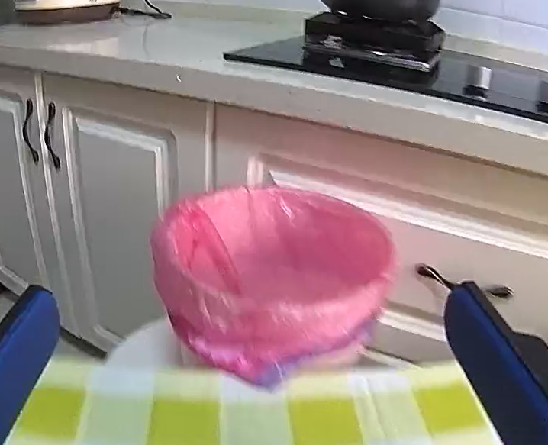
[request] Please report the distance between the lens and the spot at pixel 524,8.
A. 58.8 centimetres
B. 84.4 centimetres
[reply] B. 84.4 centimetres
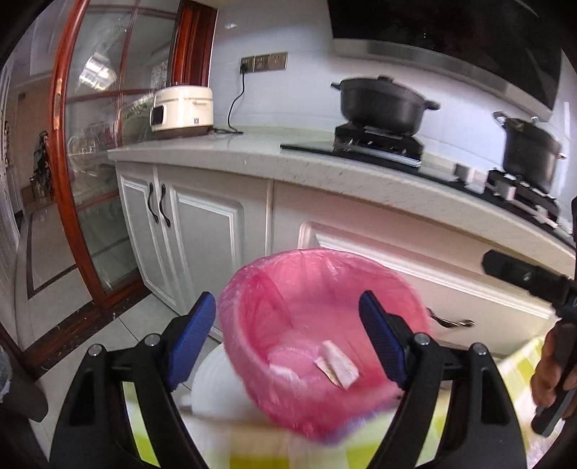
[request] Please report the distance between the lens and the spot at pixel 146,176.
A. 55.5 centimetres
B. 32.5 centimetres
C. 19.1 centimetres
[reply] A. 55.5 centimetres
